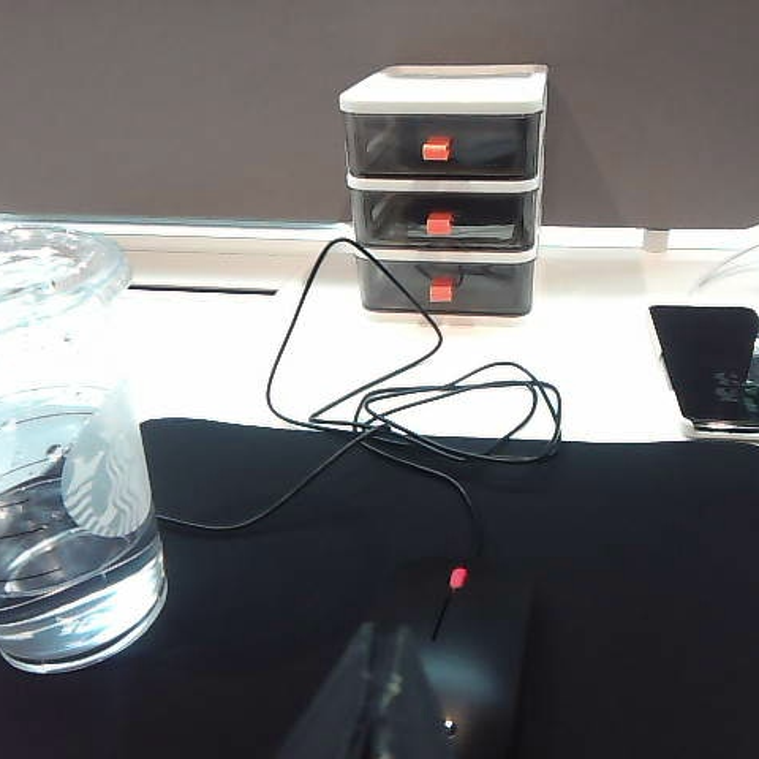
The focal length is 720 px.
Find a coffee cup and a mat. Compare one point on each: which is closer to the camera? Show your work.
Coffee cup: pixel (40, 459), depth ≈ 22.4 cm
Mat: pixel (636, 587), depth ≈ 29.8 cm
Compare the depths: 22.4 < 29.8
Answer: coffee cup
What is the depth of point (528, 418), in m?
0.415
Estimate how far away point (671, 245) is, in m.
0.661
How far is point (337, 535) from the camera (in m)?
0.328
